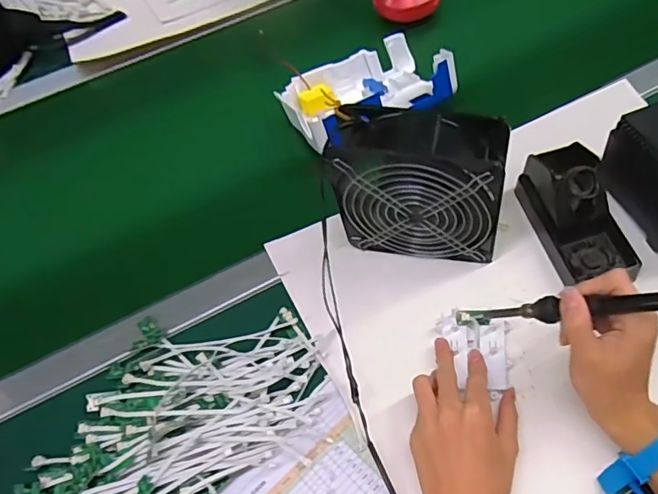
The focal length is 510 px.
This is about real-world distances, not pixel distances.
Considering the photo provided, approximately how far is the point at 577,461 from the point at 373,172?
299 mm

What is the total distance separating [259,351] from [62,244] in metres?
0.649

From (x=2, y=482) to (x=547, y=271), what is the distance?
1.729 feet

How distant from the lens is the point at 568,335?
36.2cm

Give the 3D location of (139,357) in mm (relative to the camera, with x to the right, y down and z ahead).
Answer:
(-174, 109, 519)

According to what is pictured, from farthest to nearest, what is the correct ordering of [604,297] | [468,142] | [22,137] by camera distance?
1. [22,137]
2. [468,142]
3. [604,297]

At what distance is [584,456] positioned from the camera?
386 mm

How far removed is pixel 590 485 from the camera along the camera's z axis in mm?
367

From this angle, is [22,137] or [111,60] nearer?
[111,60]

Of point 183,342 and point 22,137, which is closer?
point 183,342

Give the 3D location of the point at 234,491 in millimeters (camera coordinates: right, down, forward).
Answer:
(-77, 208, 429)

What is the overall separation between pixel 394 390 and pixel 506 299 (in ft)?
0.487

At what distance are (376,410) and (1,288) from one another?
0.795 metres

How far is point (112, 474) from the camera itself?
0.446 metres

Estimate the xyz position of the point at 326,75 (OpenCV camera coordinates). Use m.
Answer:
(0.005, -0.205, 0.687)

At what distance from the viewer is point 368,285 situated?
0.527 m

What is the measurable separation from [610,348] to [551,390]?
10.1 centimetres

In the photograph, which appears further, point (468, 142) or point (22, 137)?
point (22, 137)

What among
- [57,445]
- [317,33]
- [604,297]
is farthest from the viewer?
[317,33]

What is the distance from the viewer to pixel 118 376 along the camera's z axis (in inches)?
20.07

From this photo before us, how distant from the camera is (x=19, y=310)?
3.290 ft

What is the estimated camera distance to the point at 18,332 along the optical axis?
1.005 m

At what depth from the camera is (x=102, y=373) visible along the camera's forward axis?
51.2cm
